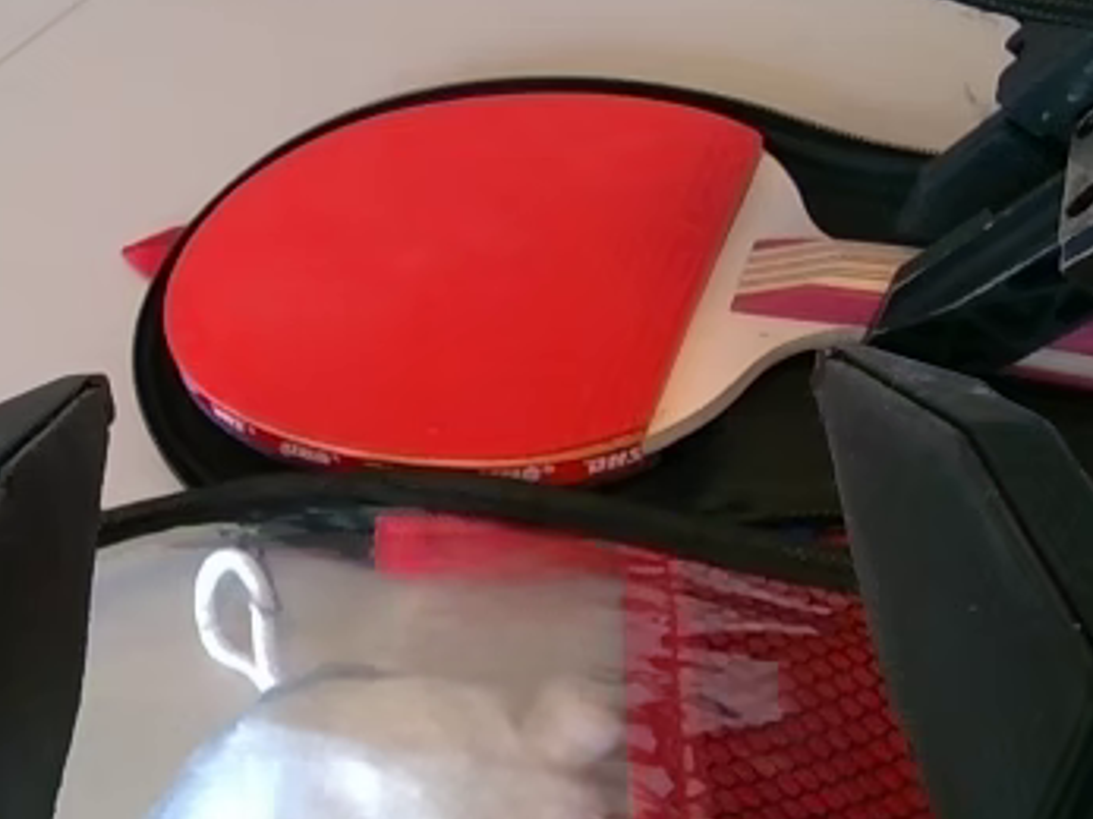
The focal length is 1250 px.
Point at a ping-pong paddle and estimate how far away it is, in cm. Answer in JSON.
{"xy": [511, 281], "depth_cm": 29.6}
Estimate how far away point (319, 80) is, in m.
0.415
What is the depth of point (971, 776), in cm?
8.8
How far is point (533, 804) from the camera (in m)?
0.172
